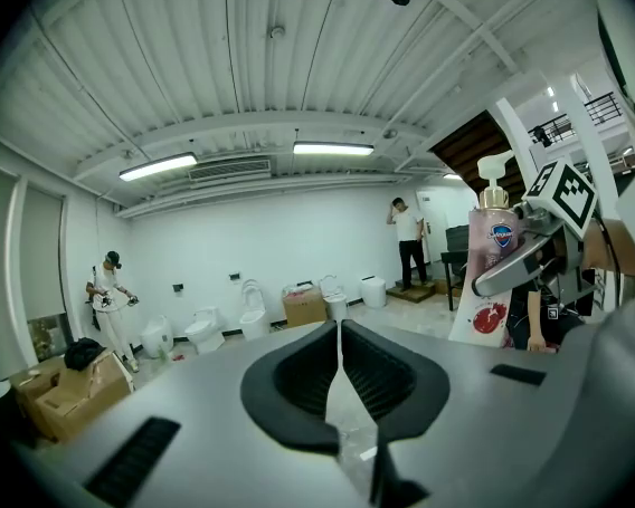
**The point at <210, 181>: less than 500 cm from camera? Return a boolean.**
True

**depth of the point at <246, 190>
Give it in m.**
~2.661 m.

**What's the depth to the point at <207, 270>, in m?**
~2.801 m.

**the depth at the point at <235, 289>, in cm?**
~289.2 cm.

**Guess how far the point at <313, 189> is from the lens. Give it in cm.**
~313.0 cm.

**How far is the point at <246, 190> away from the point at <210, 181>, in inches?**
~23.6 in.

